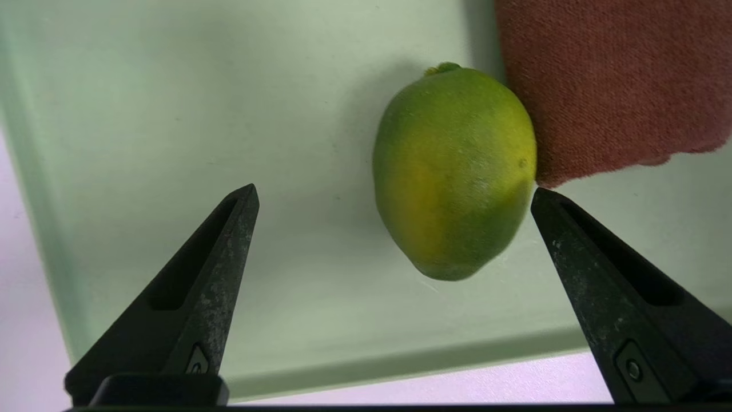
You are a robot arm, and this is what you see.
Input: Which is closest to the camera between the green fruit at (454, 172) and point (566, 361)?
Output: the green fruit at (454, 172)
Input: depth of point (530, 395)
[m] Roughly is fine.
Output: about 0.20 meters
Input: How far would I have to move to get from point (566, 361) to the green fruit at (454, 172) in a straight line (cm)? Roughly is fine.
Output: about 14 centimeters
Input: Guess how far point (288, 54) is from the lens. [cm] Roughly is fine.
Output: about 18 centimeters
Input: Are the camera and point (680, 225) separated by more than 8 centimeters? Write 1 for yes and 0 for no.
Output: 1
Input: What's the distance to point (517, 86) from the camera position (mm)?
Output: about 151 millimeters
